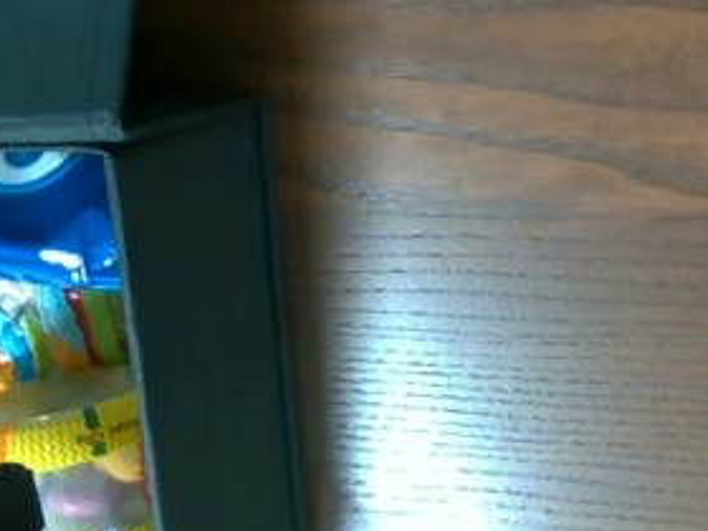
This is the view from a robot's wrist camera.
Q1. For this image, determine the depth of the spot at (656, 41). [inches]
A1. Somewhere near 8 in.

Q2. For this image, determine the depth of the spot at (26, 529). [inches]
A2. Somewhere near 4 in.

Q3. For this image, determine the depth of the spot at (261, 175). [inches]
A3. Somewhere near 9 in.

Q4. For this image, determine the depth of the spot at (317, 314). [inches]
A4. Somewhere near 10 in.

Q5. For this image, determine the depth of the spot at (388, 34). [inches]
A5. Somewhere near 8 in.

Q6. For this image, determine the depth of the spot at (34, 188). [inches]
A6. Somewhere near 8 in.

